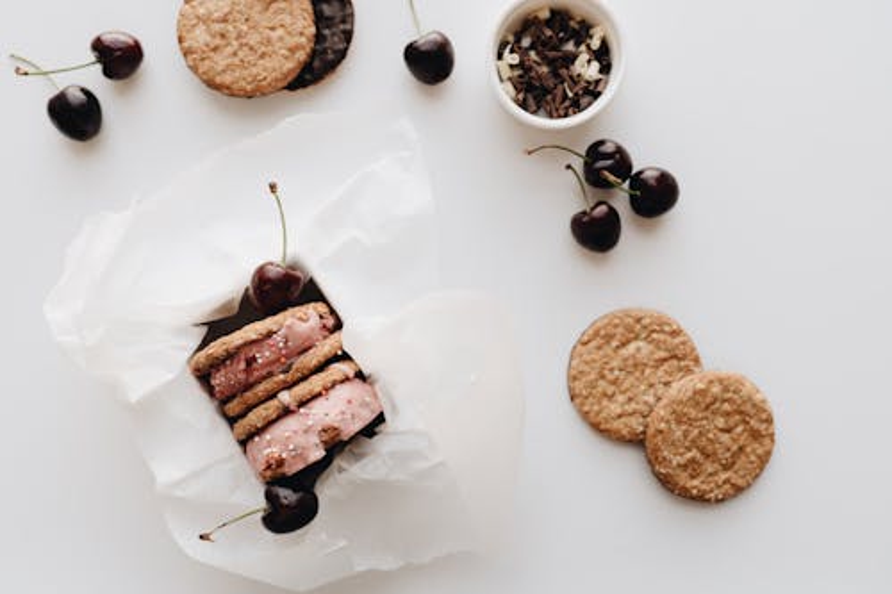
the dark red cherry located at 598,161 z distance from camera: 77.2 centimetres.
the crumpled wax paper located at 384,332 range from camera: 72.9 centimetres.
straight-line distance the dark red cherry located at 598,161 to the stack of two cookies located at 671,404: 12.4 centimetres.
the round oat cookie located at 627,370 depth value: 78.7 centimetres.
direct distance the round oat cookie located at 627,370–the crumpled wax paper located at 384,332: 13.3 centimetres.
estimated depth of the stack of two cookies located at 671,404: 77.7 centimetres.
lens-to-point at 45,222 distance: 78.8 centimetres.
